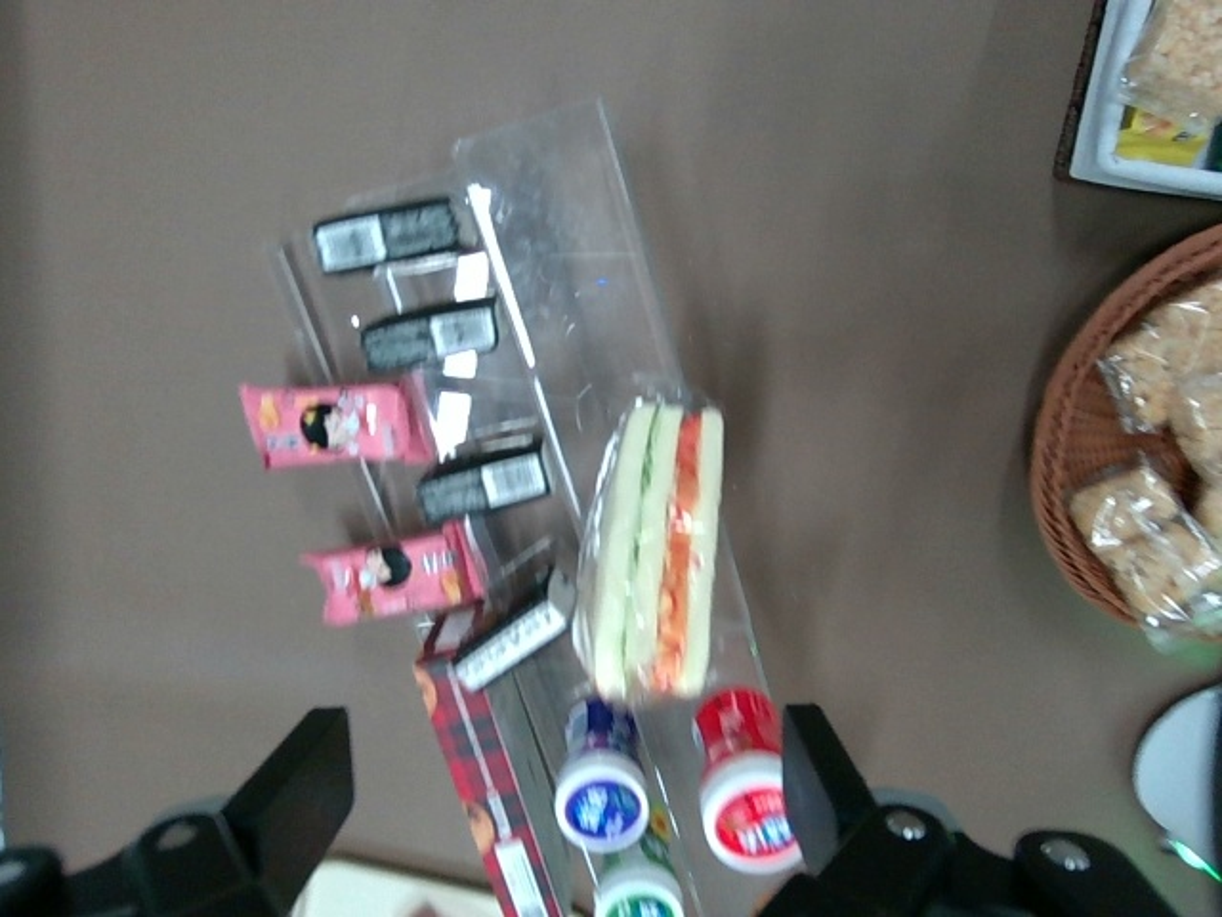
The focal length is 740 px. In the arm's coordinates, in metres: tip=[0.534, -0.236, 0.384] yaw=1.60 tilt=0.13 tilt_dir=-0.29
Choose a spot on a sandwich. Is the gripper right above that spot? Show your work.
Sandwich: at (646, 610)
Spot straight below the gripper: (618, 458)
Offset right in the picture ~ 0.013 m
Offset up in the picture ~ -0.053 m
Picture right, in the arm's axes = (cos(yaw), sin(yaw)) = (cos(1.60), sin(1.60)) = (-0.029, 1.000)
Picture up, in the arm's axes = (-sin(yaw), cos(yaw)) = (-1.000, -0.029)
Move = offset right * picture right + offset up * picture up = 0.013 * (-0.029, 1.000) + (-0.053) * (-1.000, -0.029) = (0.053, 0.015) m
Target = tip + move = (0.534, -0.236) + (0.053, 0.015) = (0.587, -0.221) m
Length of the move = sqrt(0.053**2 + 0.015**2) = 0.055 m
Lined up (within 0.02 m)? 0.055 >= 0.02, so no
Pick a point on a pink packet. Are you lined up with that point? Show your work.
Pink packet: at (354, 421)
Spot straight below the gripper: (618, 458)
Offset right in the picture ~ -0.175 m
Offset up in the picture ~ 0.001 m
Picture right, in the arm's axes = (cos(yaw), sin(yaw)) = (cos(1.60), sin(1.60)) = (-0.029, 1.000)
Picture up, in the arm's axes = (-sin(yaw), cos(yaw)) = (-1.000, -0.029)
Move = offset right * picture right + offset up * picture up = -0.175 * (-0.029, 1.000) + 0.001 * (-1.000, -0.029) = (0.004, -0.175) m
Target = tip + move = (0.534, -0.236) + (0.004, -0.175) = (0.538, -0.411) m
Length of the move = sqrt(0.004**2 + (-0.175)**2) = 0.175 m
Lined up (within 0.02 m)? 0.175 >= 0.02, so no
